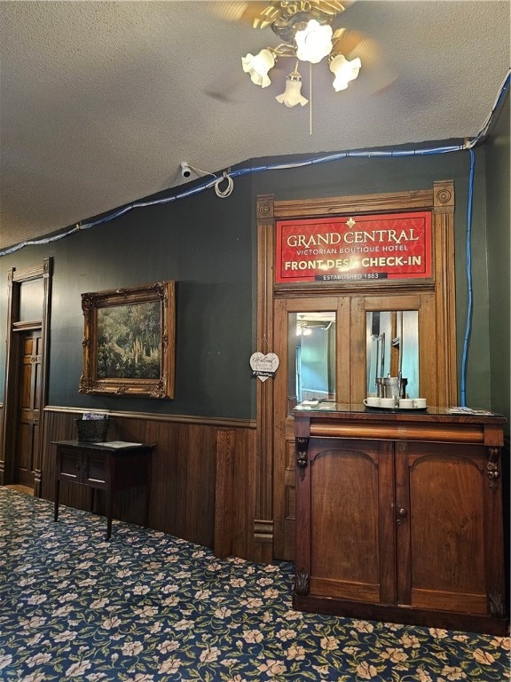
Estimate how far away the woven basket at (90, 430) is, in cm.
423.4
